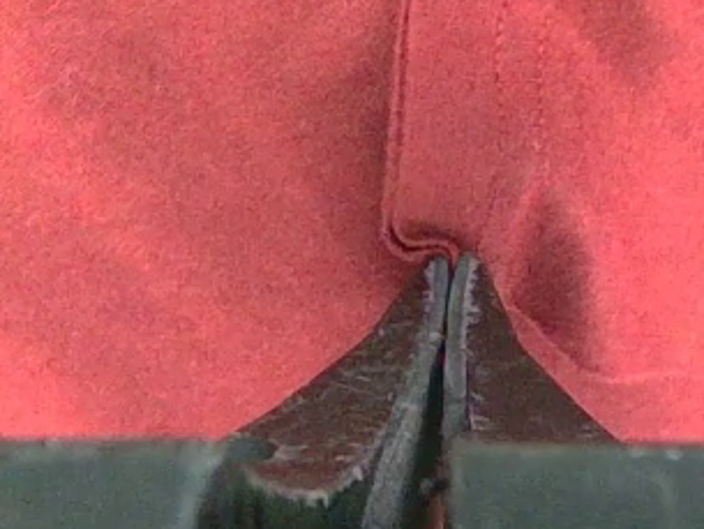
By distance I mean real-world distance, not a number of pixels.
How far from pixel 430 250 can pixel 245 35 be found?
4.5 cm

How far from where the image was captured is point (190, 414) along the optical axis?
0.519ft

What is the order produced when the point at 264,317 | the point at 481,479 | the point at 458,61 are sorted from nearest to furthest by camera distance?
1. the point at 481,479
2. the point at 458,61
3. the point at 264,317

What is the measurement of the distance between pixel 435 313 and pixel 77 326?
59 mm

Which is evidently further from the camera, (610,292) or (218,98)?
(610,292)

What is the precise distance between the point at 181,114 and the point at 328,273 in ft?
0.115

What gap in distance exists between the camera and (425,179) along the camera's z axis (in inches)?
5.48

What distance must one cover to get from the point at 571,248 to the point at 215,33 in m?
0.066

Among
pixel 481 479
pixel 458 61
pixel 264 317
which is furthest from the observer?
pixel 264 317

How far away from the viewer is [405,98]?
0.437 feet

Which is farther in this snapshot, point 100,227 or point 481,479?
point 100,227

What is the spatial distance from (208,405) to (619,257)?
0.240 feet

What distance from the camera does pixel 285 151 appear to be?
13.8 centimetres

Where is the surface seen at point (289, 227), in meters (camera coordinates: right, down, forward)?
(-0.009, -0.006, 0.144)

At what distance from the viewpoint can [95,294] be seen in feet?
0.473

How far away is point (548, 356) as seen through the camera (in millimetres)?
161

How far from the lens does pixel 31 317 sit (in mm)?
144

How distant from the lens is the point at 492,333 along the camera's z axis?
4.29 inches

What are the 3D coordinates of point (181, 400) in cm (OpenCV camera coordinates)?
(-2.7, 2.2, 15.7)

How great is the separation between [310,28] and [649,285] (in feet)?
0.248

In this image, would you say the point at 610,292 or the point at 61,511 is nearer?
the point at 61,511

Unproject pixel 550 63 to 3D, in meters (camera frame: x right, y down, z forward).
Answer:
(0.030, -0.031, 0.134)

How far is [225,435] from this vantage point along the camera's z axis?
0.518 ft
